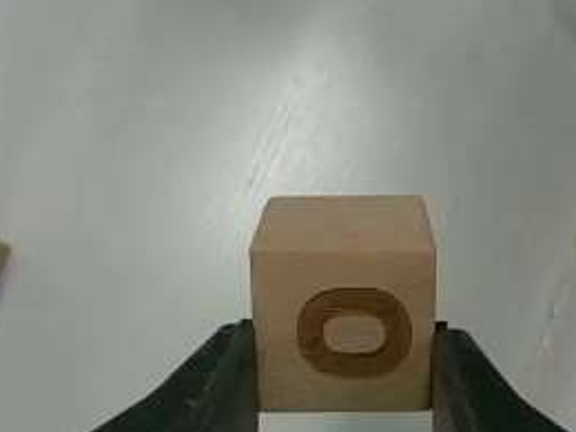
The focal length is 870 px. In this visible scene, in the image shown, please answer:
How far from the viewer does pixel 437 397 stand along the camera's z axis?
14.0cm

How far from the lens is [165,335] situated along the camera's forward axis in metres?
0.42

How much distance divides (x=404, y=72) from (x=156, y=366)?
0.612 ft

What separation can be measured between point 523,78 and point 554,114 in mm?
24

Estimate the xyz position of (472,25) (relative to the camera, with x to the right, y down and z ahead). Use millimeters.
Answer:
(93, -95, 429)

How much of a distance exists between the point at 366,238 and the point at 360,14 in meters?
0.31

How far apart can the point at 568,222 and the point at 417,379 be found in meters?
0.30

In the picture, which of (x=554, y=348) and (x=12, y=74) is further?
(x=12, y=74)

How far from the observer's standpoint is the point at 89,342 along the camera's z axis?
0.42 meters

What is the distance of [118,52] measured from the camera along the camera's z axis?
436mm

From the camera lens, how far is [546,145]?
421 mm

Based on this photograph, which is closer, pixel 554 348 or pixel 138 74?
pixel 554 348

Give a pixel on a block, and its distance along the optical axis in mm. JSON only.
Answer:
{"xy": [342, 280], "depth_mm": 140}

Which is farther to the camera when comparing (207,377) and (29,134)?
(29,134)

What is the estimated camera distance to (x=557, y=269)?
41.5 centimetres

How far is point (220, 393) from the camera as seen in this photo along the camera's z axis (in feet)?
0.37

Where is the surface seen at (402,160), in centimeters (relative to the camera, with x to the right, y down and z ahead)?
(5.7, -2.7, 42.4)

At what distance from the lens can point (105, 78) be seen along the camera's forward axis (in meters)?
0.44
